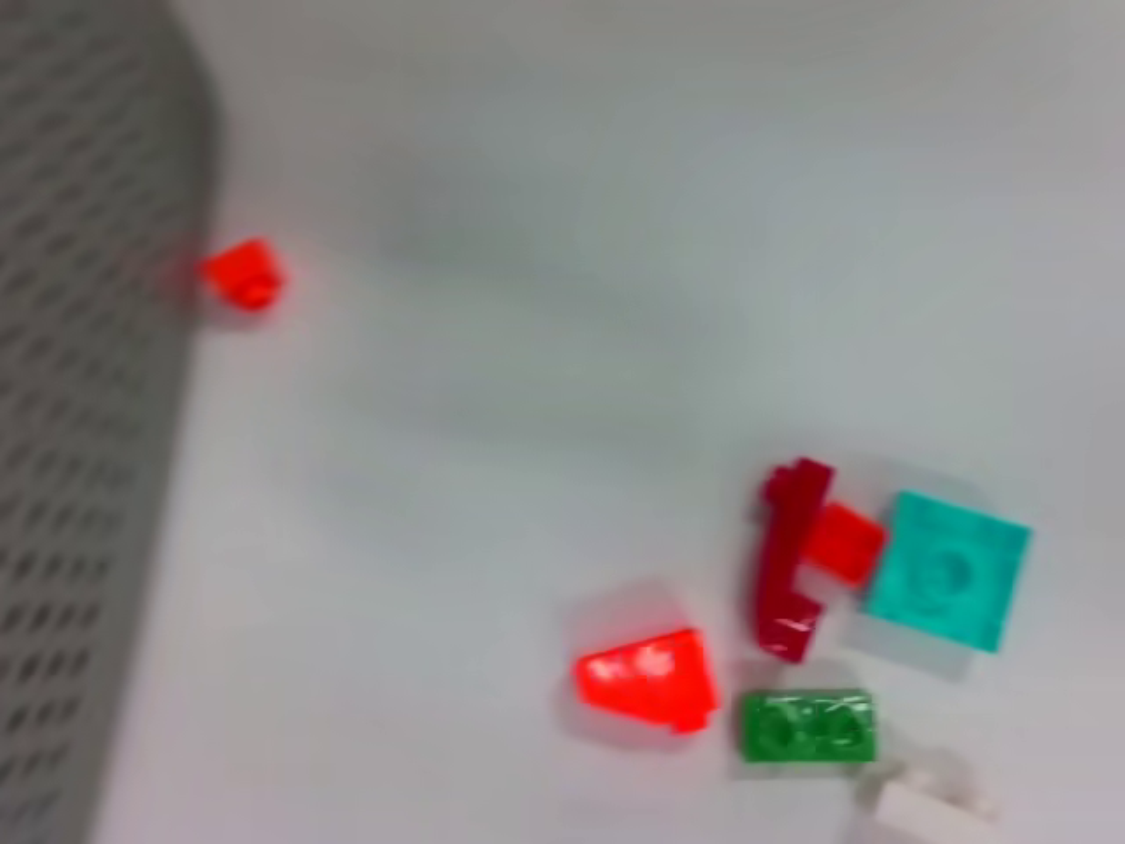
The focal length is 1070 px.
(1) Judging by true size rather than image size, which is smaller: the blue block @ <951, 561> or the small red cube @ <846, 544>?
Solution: small red cube
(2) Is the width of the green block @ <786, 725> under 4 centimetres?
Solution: yes
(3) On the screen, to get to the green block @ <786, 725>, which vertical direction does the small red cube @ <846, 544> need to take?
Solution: down
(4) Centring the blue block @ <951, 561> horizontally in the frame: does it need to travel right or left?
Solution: left
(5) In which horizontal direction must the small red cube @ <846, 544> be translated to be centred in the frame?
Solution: left
